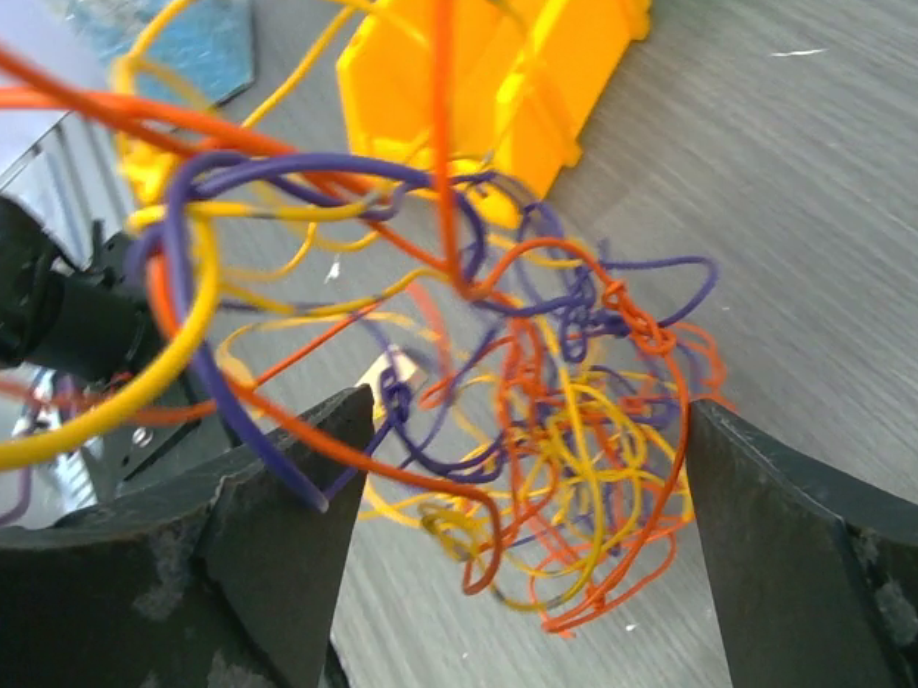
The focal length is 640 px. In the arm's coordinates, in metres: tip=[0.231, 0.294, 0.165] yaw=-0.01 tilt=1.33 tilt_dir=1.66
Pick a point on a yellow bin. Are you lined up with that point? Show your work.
Yellow bin: at (545, 33)
Where the gripper would land if lowered vertically: (655, 507)
Error right in the picture: about -0.020 m
Error up in the picture: about 0.205 m
Picture right, in the arm's axes = (cos(yaw), sin(yaw)) = (cos(-0.01), sin(-0.01)) = (1.000, -0.010)
Picture up, in the arm's axes = (-sin(yaw), cos(yaw)) = (0.010, 1.000)
Move = error right * picture right + error up * picture up = -0.020 * (1.000, -0.010) + 0.205 * (0.010, 1.000) = (-0.018, 0.205) m
Target = tip + move = (0.231, 0.294) + (-0.018, 0.205) = (0.213, 0.499) m
Distance to move = sqrt((-0.018)^2 + 0.205^2) = 0.206 m
Lined up (within 0.02 m)? 0.206 >= 0.02, so no
